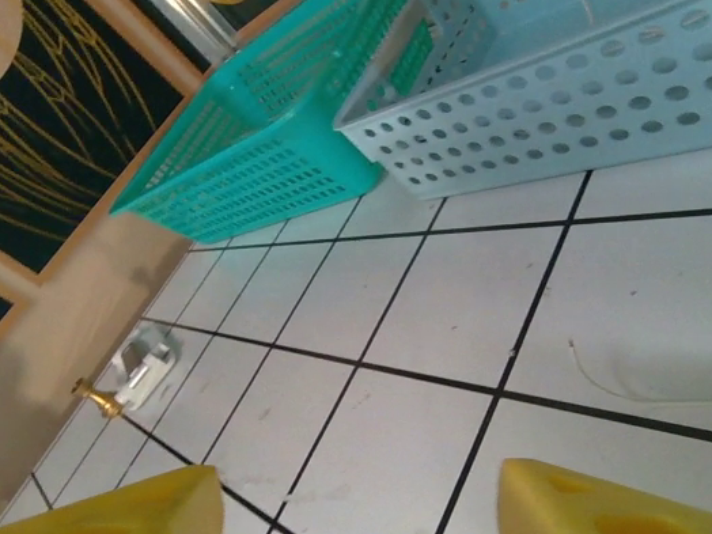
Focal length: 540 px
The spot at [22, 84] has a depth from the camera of 24.8 inches.
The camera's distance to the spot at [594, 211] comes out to 10.8 inches.
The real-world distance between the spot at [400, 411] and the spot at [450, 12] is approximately 12.4 inches.
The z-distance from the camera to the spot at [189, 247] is 26.6 inches.
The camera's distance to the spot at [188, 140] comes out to 26.1 inches.
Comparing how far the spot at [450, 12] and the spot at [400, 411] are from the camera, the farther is the spot at [450, 12].
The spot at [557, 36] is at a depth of 15.8 inches.
